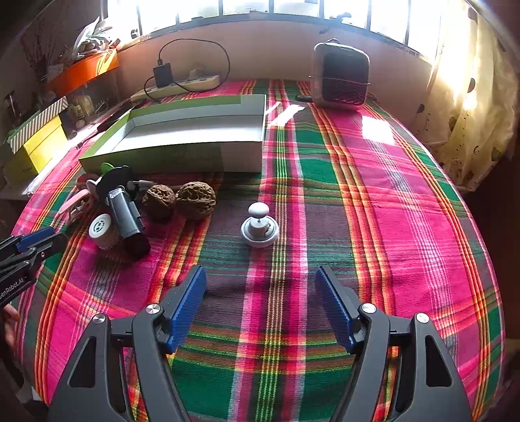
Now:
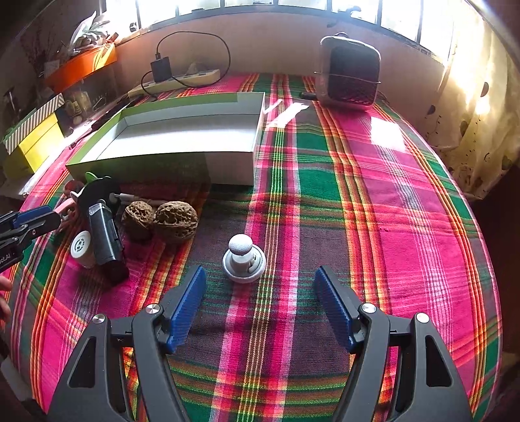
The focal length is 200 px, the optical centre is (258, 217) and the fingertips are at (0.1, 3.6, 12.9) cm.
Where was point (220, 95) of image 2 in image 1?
[224, 98]
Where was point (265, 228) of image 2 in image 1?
[274, 205]
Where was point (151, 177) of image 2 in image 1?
[166, 168]
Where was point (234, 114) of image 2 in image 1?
[238, 115]
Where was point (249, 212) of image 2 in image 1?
[260, 193]
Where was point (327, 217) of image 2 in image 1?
[327, 196]
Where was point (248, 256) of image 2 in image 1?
[264, 222]
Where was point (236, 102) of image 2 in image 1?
[239, 104]
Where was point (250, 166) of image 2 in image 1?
[259, 155]
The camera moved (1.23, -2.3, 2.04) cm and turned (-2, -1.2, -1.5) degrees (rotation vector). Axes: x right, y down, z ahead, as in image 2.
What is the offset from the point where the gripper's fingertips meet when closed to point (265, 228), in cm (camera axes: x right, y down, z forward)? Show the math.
In image 1: (274, 205)
Lens distortion: small
With the camera's turn undone = (274, 205) rotated by (2, 1.2, 1.5) degrees = (279, 198)
Disparity in y = 198 - 228 = -30 px
Pixels from centre = 198 - 217 = -19 px
Depth = (focal length × move down - pixels from centre × move ahead) / disparity = (200 × (-2.3) - (-19) × 2.04) / (-30) = (-460 - (-38.76)) / (-30) = -421.24 / (-30) = 14.0 cm
Right of the camera = (x - centre x) × depth / focal length = (265 - 258) × 14.0 / 200 = 0.5 cm
Down from the camera = (y - centre y) × depth / focal length = (228 - 217) × 14.0 / 200 = 0.8 cm
From the fingertips = (right, down, depth) - fingertips = (0.5, 0.8, 14.0) - (0.1, 3.6, 12.9) = (0.4, -2.8, 1.1) cm
If I closed now, would that point be between the fingertips? no
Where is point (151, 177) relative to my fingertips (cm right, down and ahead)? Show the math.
In image 1: (166, 168)
Lens distortion: too large to triangulate
Depth ≈ 16.8 cm
Right of the camera ≈ -10.2 cm
Down from the camera ≈ -3.8 cm
From the fingertips = (right, down, depth) - fingertips = (-10.2, -3.8, 16.8) - (0.1, 3.6, 12.9) = (-10.3, -7.4, 3.9) cm
If I closed now, would that point be between the fingertips? no
